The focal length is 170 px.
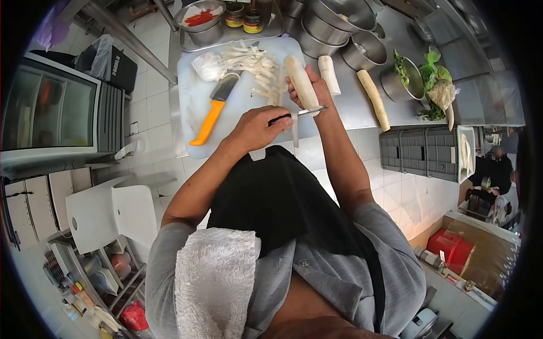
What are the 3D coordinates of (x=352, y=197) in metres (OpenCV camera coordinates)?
(0.189, 0.058, 0.335)

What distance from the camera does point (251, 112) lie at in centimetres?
32.5

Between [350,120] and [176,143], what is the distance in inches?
22.09

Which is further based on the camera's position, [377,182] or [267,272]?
[377,182]

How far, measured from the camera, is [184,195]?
32.9 cm

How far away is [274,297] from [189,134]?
0.446 metres

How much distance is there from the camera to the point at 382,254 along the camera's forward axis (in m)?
0.172

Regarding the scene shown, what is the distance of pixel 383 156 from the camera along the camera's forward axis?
1.342 metres

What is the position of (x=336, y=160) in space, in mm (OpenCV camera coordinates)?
(158, -22, 355)

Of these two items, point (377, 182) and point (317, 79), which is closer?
point (317, 79)

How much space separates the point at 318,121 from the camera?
375 mm

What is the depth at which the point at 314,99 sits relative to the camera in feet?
1.139

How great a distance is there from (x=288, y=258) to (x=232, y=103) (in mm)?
401

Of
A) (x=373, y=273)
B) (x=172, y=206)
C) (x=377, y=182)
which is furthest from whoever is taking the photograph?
(x=377, y=182)

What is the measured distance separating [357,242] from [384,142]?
1.510 meters

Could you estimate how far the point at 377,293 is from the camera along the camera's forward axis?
0.134 meters

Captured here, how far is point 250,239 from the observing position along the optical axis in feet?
0.567

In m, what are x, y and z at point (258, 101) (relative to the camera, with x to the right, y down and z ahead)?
(-0.016, -0.192, 0.454)

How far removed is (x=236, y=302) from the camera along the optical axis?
0.400 ft

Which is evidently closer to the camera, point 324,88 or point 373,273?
point 373,273

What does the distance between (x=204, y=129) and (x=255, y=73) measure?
8.43 inches

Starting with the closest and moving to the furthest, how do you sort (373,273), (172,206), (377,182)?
1. (373,273)
2. (172,206)
3. (377,182)

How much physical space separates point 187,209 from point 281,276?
0.243 m
